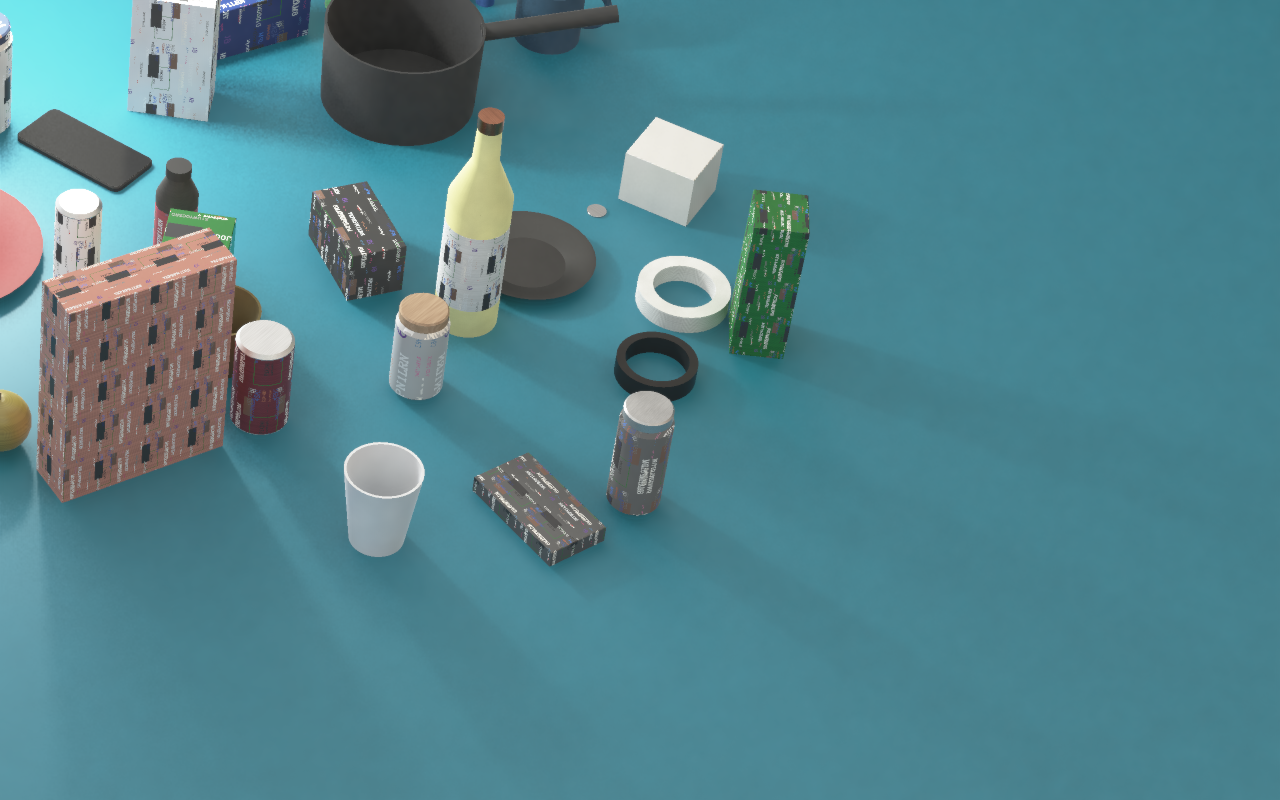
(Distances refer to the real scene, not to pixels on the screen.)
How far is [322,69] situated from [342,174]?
0.158 meters

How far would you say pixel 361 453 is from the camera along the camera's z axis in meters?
4.029

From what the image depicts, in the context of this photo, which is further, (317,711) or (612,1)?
(612,1)

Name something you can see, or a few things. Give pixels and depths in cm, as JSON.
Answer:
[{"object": "pot", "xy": [416, 63], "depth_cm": 470.1}]

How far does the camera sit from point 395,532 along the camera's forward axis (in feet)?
13.206

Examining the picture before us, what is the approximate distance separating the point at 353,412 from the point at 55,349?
0.419m

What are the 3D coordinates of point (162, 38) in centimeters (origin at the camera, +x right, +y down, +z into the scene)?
(-57.8, -43.8, 448.3)

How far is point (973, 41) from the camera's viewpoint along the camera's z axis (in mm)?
4902

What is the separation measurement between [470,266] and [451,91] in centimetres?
36.8

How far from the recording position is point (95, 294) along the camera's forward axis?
12.761 feet

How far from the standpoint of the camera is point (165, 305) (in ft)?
12.927

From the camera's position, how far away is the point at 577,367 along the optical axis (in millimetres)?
4322

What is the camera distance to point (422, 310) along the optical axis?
417.9cm

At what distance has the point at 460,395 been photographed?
13.975ft

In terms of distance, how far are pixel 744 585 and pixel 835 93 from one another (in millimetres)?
922

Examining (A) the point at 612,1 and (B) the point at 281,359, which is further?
(A) the point at 612,1

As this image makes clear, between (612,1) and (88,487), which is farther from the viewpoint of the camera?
(612,1)

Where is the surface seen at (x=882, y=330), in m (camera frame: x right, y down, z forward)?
(0.291, -0.083, 4.443)
